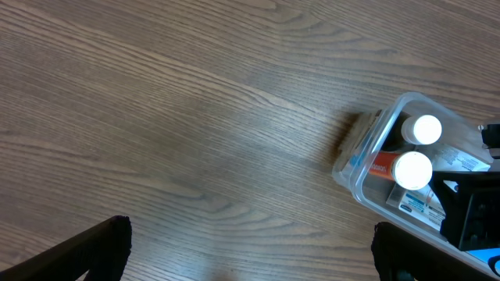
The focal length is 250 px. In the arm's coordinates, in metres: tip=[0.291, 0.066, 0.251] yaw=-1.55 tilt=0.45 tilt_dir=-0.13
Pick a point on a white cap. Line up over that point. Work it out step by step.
White cap: pixel (412, 166)
Spot straight below the gripper: (236, 163)
Gap right in the picture ≈ 0.151 m
Gap up in the picture ≈ 0.012 m
Picture right, in the arm's axes = (cos(yaw), sin(yaw)) = (cos(-1.55), sin(-1.55)) = (0.021, -1.000)
Picture up, in the arm's axes = (-sin(yaw), cos(yaw)) = (1.000, 0.021)
Move = gap right * picture right + gap up * picture up = 0.151 * (0.021, -1.000) + 0.012 * (1.000, 0.021) = (0.015, -0.151) m
Goal = tip + move = (0.291, 0.066) + (0.015, -0.151) = (0.306, -0.085) m
Length of the move = sqrt(0.015^2 + (-0.151)^2) = 0.152 m
Lined up before moving (within 0.02 m)? 0.152 >= 0.02, so no
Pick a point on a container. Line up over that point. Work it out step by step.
Container: pixel (370, 187)
Spot straight below the gripper: (236, 163)
Gap right in the picture ≈ 0.192 m
Gap up in the picture ≈ -0.034 m
Picture right, in the arm's axes = (cos(yaw), sin(yaw)) = (cos(-1.55), sin(-1.55)) = (0.021, -1.000)
Picture up, in the arm's axes = (-sin(yaw), cos(yaw)) = (1.000, 0.021)
Move = gap right * picture right + gap up * picture up = 0.192 * (0.021, -1.000) + (-0.034) * (1.000, 0.021) = (-0.030, -0.193) m
Goal = tip + move = (0.291, 0.066) + (-0.030, -0.193) = (0.261, -0.127) m
Length of the move = sqrt((-0.030)^2 + (-0.193)^2) = 0.195 m
Lined up before moving (within 0.02 m)? 0.195 >= 0.02, so no
